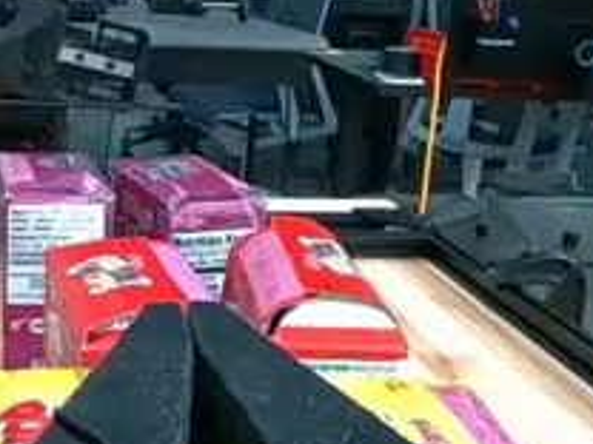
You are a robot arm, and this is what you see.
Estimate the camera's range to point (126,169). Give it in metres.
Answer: Its depth is about 0.381 metres.
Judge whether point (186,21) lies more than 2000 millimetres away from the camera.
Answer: nope
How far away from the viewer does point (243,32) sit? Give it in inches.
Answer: The camera is 51.1 inches from point (243,32).
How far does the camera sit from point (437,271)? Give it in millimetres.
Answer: The depth is 831 millimetres.
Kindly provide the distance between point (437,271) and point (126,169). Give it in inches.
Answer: I get 19.3 inches.
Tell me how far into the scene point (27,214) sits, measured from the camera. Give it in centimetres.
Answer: Looks like 32.9 centimetres.
